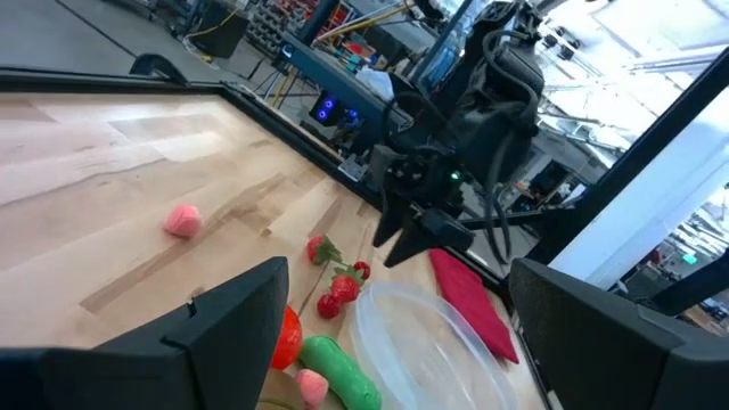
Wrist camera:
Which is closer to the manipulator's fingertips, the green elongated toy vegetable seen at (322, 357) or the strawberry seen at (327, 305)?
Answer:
green elongated toy vegetable
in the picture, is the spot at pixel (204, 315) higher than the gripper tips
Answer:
no
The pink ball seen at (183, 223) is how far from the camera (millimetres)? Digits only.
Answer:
371
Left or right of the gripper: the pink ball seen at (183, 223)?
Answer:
left
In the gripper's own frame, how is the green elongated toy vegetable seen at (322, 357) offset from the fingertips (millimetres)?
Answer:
51 left, 181 down, 167 forward
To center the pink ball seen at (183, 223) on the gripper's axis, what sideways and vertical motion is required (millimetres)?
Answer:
197 left, 85 down
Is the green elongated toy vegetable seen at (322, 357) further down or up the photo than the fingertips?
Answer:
down
